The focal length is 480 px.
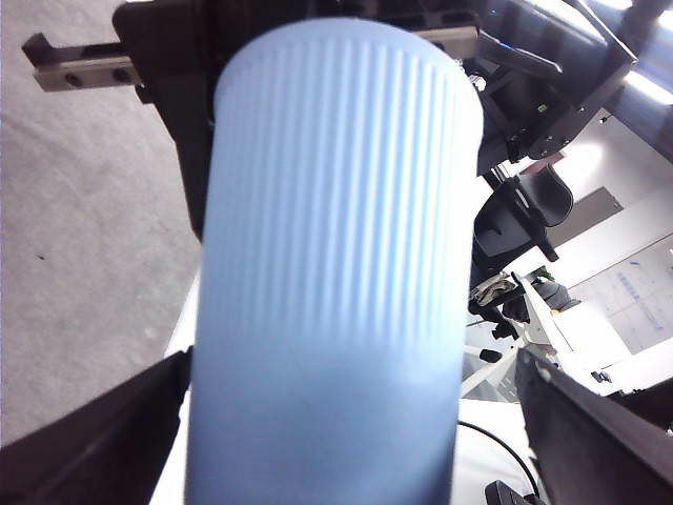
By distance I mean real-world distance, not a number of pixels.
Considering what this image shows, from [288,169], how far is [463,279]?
4.3cm

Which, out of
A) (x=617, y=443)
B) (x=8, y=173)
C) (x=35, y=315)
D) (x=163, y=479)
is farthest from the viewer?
(x=8, y=173)

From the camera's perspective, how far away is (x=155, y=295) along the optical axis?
452mm

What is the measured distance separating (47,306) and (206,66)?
30.8 cm

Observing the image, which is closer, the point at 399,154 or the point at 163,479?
the point at 399,154

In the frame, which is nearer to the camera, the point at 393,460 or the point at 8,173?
the point at 393,460

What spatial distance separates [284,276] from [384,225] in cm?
2.0

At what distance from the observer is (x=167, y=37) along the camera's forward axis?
0.134m

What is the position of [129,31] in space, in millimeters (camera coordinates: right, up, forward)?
(-61, 61, 133)

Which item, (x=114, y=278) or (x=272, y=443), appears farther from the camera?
(x=114, y=278)

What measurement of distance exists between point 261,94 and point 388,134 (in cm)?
2.6

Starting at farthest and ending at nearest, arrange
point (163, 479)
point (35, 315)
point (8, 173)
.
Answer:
1. point (8, 173)
2. point (35, 315)
3. point (163, 479)

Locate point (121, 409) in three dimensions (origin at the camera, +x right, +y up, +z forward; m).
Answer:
(-0.044, -0.031, 0.093)

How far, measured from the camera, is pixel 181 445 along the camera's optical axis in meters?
0.302

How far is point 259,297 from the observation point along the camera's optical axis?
0.086 metres

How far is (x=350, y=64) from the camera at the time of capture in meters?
0.090

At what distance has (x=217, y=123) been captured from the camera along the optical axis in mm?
103

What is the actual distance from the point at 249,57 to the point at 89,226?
1.330ft

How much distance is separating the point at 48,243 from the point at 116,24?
32.6 centimetres

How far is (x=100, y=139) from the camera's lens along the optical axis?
0.516 metres

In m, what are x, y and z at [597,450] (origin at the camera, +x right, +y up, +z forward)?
(0.044, -0.035, 0.085)

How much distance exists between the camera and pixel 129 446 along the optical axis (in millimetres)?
92

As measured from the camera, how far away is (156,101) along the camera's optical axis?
148 millimetres
